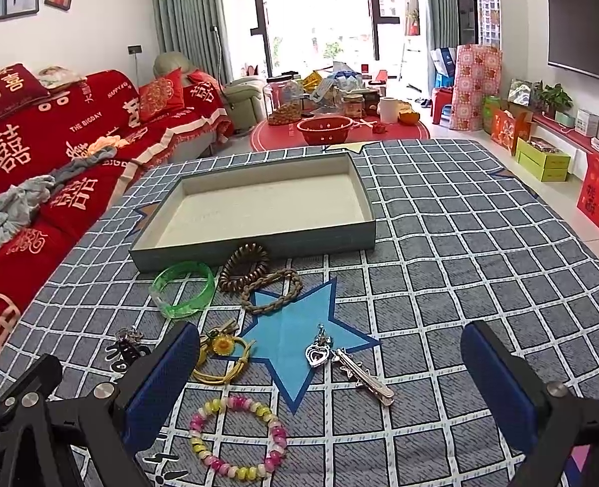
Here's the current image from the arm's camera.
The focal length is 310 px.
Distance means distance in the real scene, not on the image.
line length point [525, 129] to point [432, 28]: 1.721 m
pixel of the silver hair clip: [363, 378]
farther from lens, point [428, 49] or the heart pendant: point [428, 49]
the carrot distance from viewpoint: not in the image
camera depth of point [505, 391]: 0.062 m
